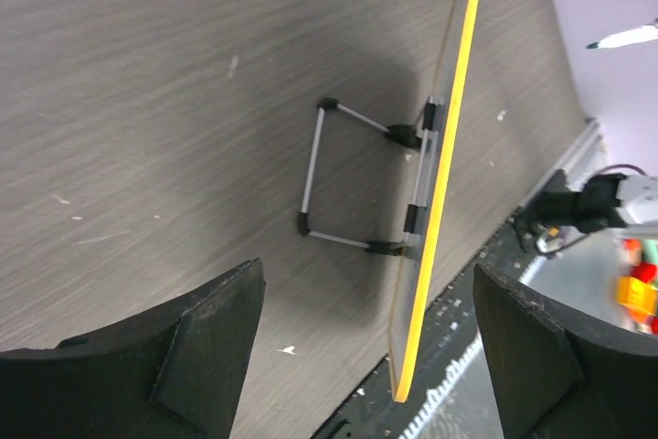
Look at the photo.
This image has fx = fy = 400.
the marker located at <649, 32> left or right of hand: right
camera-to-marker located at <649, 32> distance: 247 millimeters
